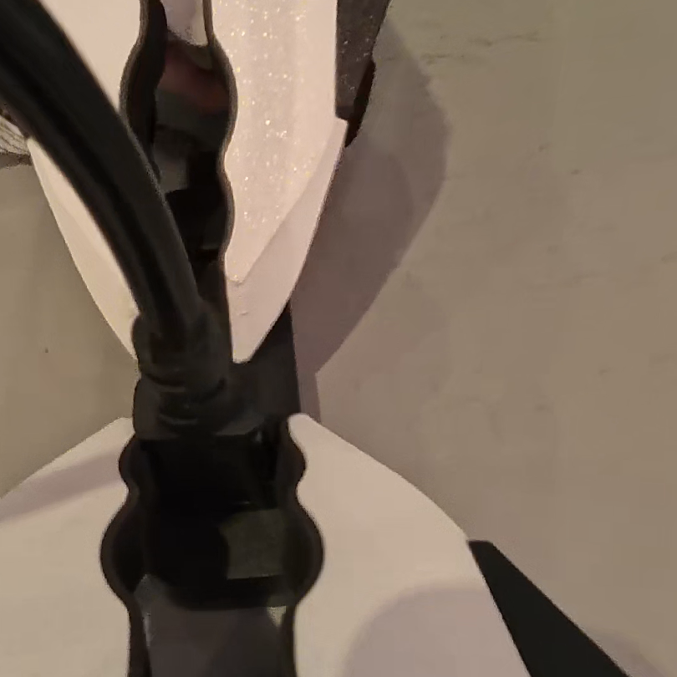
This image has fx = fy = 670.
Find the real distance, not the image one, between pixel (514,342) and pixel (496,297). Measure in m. approximately 0.016 meters
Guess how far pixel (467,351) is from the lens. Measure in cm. approximately 19.2 centimeters
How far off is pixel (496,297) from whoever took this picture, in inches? approximately 8.0 inches
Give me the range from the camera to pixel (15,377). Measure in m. approximately 0.193 meters
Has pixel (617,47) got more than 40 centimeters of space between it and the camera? nope
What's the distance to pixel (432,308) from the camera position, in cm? approximately 20.1 centimeters
